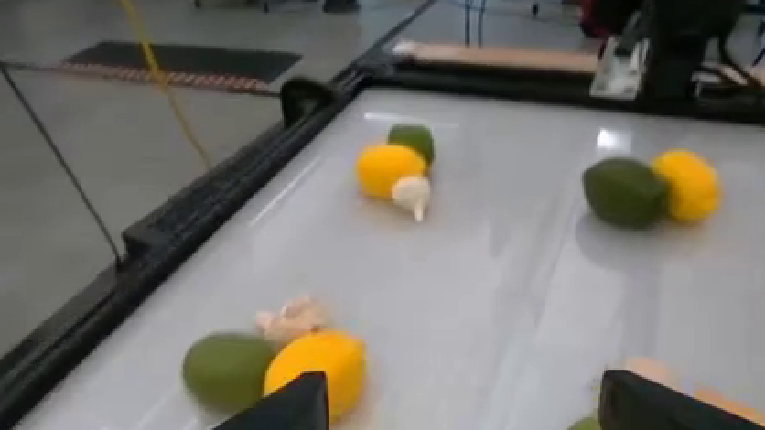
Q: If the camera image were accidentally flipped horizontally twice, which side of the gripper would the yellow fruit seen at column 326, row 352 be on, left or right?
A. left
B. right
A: A
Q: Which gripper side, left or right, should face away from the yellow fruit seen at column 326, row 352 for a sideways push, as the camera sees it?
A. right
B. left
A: A
